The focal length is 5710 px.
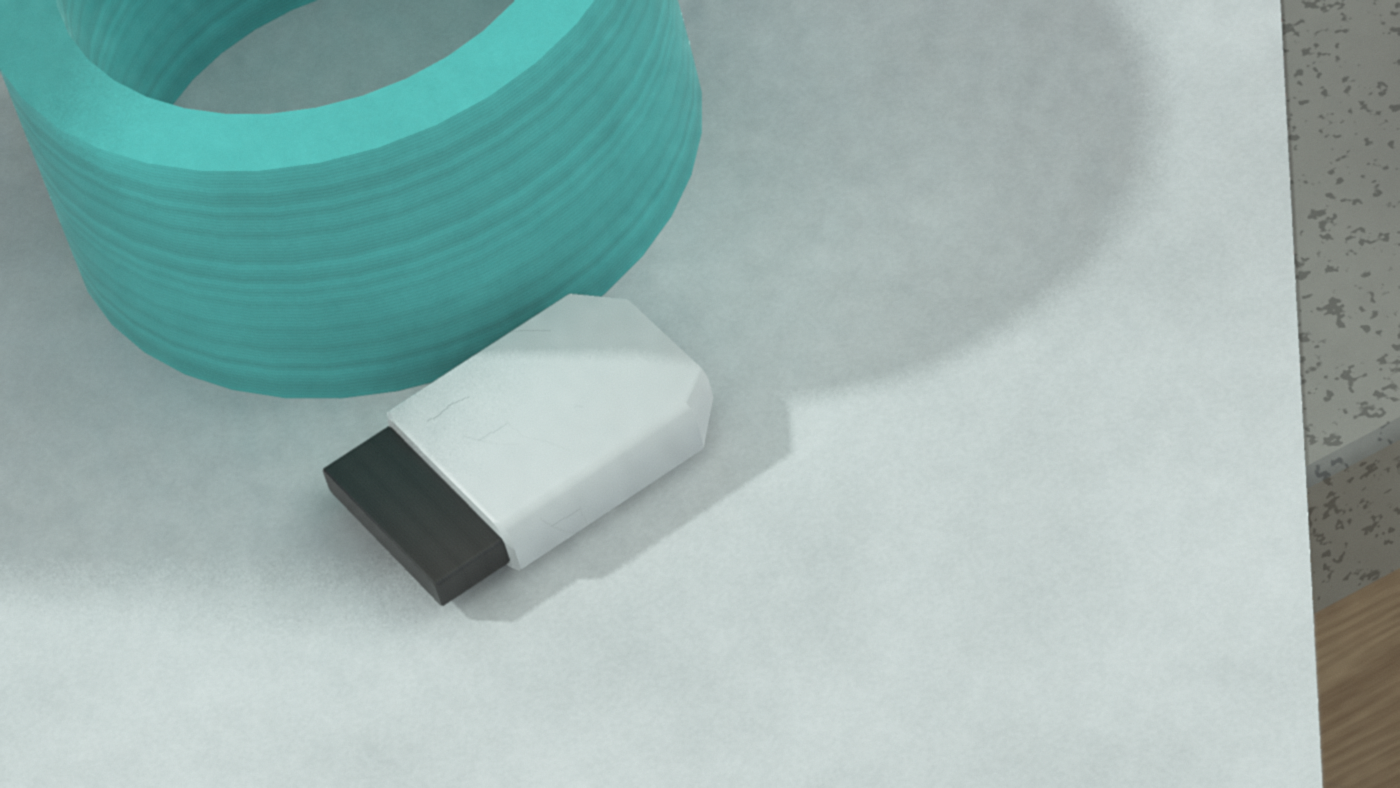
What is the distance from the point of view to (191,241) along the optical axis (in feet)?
2.654

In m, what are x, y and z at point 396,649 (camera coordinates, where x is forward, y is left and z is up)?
(0.794, 0.042, -0.036)

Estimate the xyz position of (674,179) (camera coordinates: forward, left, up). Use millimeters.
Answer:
(839, 4, 32)

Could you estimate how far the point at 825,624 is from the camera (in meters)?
0.782

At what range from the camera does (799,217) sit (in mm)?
835

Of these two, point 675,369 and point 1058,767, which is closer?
point 1058,767

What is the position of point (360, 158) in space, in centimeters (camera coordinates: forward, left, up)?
(79.3, 4.7, 3.3)

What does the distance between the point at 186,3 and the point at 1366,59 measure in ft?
0.590

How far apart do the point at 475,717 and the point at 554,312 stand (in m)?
0.067

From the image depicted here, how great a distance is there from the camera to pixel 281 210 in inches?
31.46

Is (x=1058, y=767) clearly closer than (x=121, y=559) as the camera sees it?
Yes

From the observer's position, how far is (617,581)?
0.795 metres

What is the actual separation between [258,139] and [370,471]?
0.050 metres

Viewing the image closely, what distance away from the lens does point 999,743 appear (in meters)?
0.762

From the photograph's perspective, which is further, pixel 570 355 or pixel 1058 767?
pixel 570 355

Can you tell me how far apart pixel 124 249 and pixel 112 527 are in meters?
0.040

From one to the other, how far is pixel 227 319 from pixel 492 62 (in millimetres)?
57

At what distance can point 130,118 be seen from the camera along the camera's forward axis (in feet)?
2.642

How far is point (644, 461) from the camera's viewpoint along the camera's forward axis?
0.800 metres

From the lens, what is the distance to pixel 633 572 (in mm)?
795

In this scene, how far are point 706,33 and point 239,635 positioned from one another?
0.417ft
